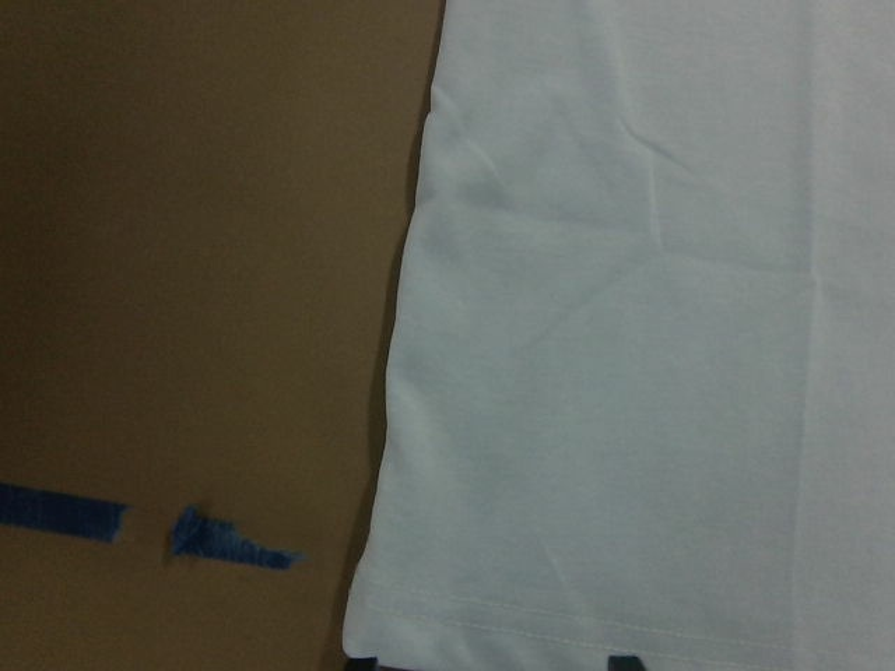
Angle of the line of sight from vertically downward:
14°
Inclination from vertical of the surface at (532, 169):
90°
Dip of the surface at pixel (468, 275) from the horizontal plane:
0°
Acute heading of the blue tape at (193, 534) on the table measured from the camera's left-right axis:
23°
